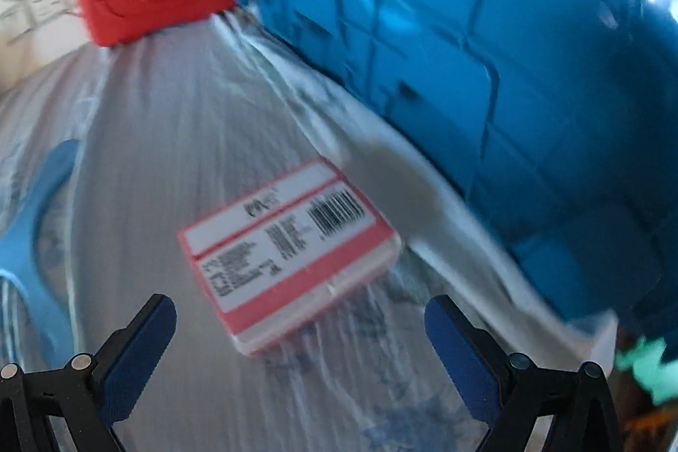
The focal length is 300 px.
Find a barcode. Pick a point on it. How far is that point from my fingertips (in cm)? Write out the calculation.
Where the fingertips would meet: at (303, 290), depth ≈ 12.9 cm
Barcode: at (337, 212), depth ≈ 17.1 cm
Forward = object depth - fingertip depth = 17.1 - 12.9 = 4.2 cm
Right of the fingertips ≈ 1.9 cm
Down from the fingertips ≈ -3.4 cm
Straight-line distance = √(forward² + right² + down²) = √(4.2² + 1.9² + (-3.4)²) = 5.7 cm
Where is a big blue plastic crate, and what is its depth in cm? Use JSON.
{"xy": [478, 21], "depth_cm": 9.3}
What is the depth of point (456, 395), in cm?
16.4
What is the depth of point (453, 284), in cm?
20.4
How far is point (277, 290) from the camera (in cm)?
15.0
